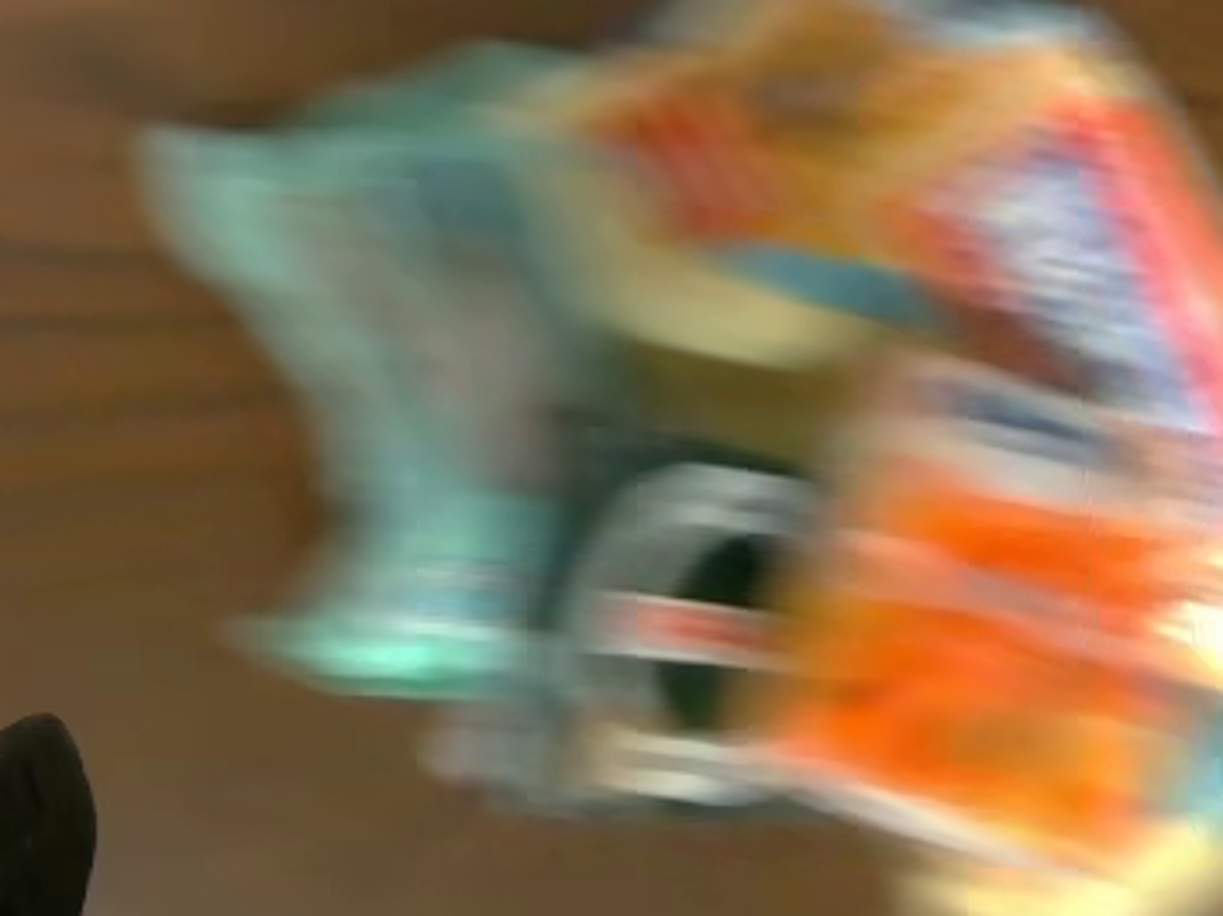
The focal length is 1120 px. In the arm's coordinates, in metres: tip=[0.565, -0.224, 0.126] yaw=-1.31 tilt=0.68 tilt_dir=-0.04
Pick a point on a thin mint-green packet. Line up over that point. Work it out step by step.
Thin mint-green packet: at (342, 215)
Spot straight below the gripper: (491, 708)
Offset right in the image ≈ -0.029 m
Offset up in the image ≈ 0.083 m
Image right, in the arm's axes = (cos(yaw), sin(yaw)) = (cos(-1.31), sin(-1.31)) = (0.258, -0.966)
Image up, in the arm's axes = (-sin(yaw), cos(yaw)) = (0.966, 0.258)
Move = offset right × image right + offset up × image up = -0.029 × (0.258, -0.966) + 0.083 × (0.966, 0.258) = (0.073, 0.049) m
Goal = tip + move = (0.565, -0.224) + (0.073, 0.049) = (0.638, -0.175) m
Distance to move = √(0.073² + 0.049²) = 0.088 m
Lined up before the move (within 0.02 m)? 0.088 ≥ 0.02, so no
